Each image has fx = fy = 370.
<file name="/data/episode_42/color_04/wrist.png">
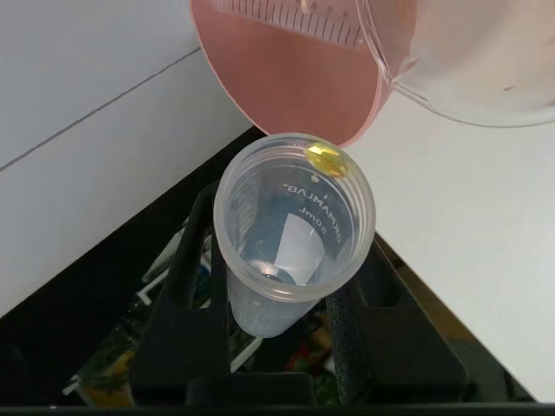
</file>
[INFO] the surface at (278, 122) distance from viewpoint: 277 millimeters
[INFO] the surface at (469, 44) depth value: 222 millimeters
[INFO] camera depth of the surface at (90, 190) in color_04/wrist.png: 484 millimeters
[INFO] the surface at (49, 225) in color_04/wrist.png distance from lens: 467 millimeters
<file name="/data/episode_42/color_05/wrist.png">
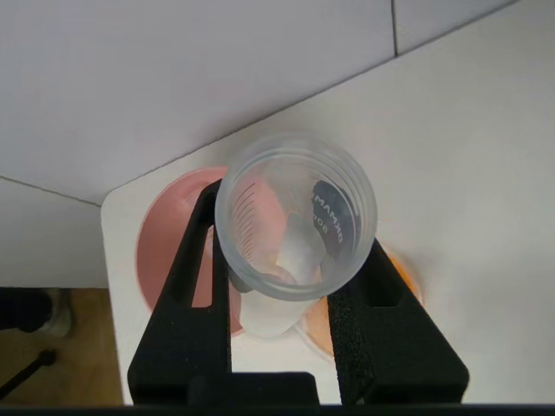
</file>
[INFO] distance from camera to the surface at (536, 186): 318 millimeters
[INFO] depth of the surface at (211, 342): 72 millimeters
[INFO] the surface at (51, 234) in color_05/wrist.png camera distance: 524 millimeters
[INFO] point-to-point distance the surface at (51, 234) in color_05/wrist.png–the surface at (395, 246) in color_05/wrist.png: 476 millimeters
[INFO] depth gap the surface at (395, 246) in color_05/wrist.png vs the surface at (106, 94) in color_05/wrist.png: 46 millimeters
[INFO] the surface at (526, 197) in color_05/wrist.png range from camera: 318 millimeters
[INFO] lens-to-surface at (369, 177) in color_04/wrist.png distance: 359 millimeters
